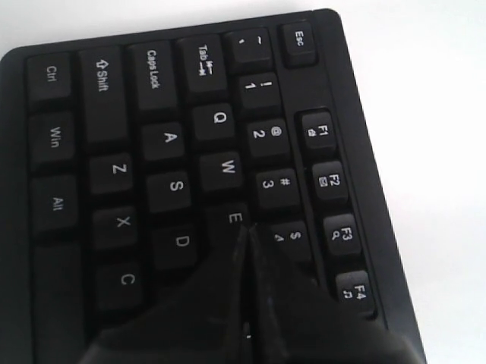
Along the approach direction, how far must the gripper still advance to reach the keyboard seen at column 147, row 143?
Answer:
29 mm
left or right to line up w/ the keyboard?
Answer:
left
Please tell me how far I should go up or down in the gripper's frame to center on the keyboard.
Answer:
up 34 mm
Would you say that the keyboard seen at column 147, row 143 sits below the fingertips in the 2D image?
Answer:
no
